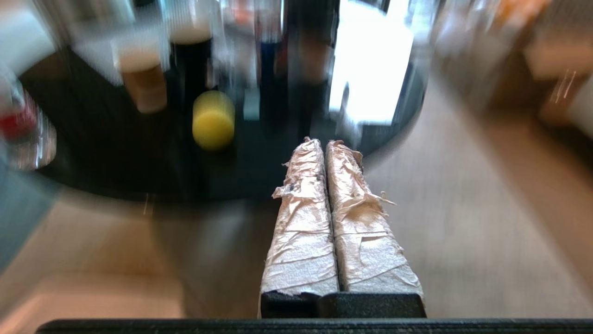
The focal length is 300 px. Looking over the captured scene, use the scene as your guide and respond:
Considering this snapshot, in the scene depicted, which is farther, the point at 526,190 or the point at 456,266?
the point at 526,190

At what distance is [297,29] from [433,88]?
1081 millimetres

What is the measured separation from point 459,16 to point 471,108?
16.97 inches

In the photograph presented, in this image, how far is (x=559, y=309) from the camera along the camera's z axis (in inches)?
29.36

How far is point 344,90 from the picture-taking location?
0.656 metres

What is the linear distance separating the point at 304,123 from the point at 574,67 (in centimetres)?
119.4

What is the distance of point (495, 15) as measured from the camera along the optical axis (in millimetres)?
1216

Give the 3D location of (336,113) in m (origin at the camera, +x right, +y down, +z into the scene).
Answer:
(0.079, -0.110, 0.590)

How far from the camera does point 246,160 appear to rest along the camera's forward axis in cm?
49.0

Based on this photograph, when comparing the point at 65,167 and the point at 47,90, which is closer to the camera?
the point at 65,167

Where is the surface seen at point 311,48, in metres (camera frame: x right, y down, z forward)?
(0.032, -0.255, 0.623)

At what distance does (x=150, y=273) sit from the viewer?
2.638 ft

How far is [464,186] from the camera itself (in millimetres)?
1040

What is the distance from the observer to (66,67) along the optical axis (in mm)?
722

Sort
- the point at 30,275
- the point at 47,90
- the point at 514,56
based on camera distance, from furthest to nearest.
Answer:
the point at 514,56 → the point at 30,275 → the point at 47,90

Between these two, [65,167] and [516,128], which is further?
[516,128]

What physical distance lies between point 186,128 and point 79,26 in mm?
1482

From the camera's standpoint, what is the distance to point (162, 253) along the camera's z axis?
847 millimetres

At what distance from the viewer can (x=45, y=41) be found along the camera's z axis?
3.531 ft

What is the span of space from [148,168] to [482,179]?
1.090m

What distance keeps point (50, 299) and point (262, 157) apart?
0.716 meters

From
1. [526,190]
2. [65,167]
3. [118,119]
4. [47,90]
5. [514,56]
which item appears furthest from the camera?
[514,56]

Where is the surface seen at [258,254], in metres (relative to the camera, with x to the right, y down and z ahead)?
(-0.109, 0.244, 0.848)
